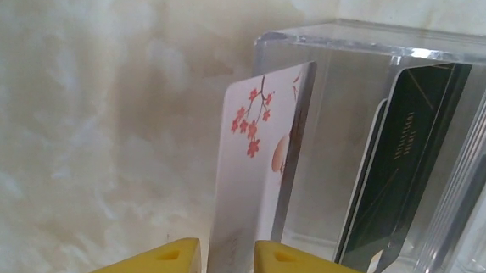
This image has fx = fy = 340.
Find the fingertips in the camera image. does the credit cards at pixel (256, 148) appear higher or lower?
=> Higher.
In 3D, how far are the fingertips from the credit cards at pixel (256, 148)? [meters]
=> 0.031 m.
